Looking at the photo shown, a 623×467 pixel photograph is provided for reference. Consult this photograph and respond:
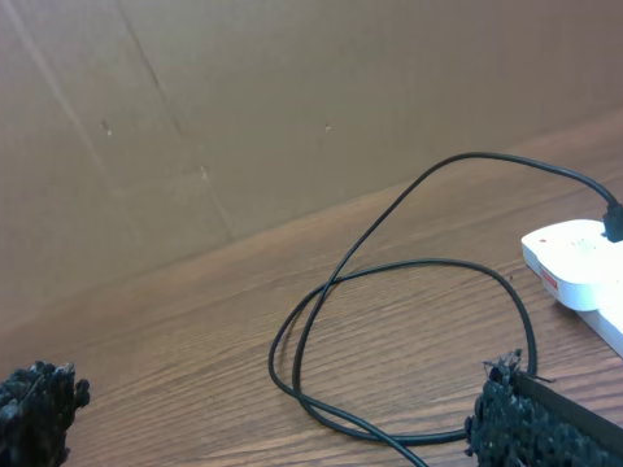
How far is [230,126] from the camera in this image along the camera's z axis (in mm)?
582

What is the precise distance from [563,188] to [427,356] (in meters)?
0.259

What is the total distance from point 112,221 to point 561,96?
665mm

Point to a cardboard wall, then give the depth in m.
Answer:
(257, 105), 0.571 m

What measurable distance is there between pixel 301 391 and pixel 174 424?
0.118 meters

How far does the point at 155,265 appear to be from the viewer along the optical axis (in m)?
0.676

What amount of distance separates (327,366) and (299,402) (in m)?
0.039

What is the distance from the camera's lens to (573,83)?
568 millimetres

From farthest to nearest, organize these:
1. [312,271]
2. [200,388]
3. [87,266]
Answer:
1. [87,266]
2. [312,271]
3. [200,388]

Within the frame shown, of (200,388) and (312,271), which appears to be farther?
(312,271)

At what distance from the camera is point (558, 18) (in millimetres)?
534

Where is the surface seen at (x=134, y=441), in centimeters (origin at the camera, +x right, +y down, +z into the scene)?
(-15.5, 18.2, 35.5)

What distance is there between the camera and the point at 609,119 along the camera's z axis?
553 millimetres

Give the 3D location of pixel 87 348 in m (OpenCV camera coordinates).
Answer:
(-0.292, 0.150, 0.528)

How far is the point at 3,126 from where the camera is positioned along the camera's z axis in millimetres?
572

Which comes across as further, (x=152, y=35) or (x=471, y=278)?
(x=152, y=35)

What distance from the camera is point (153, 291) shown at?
605 mm

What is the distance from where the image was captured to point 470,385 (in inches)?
11.59
